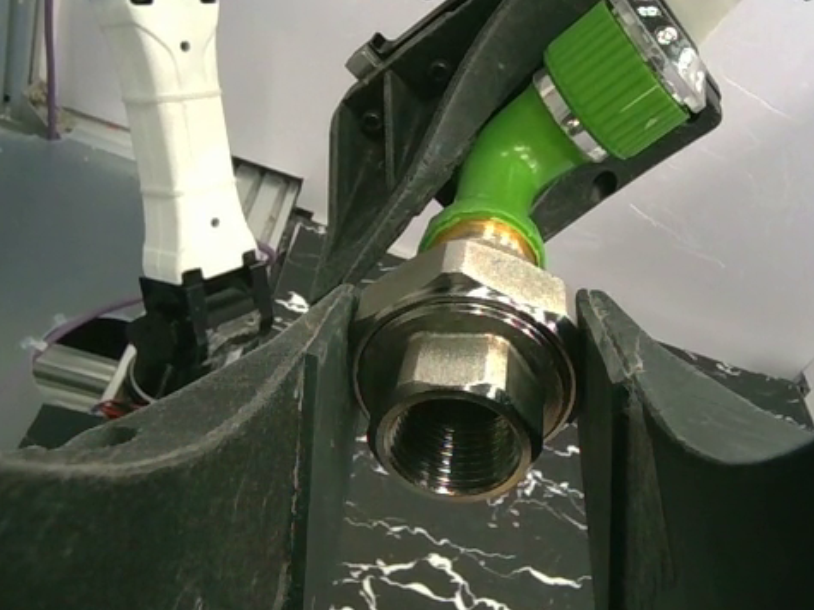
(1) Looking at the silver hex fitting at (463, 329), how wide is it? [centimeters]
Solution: Approximately 3.7 cm.
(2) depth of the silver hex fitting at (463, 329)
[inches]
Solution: Its depth is about 4.7 in.
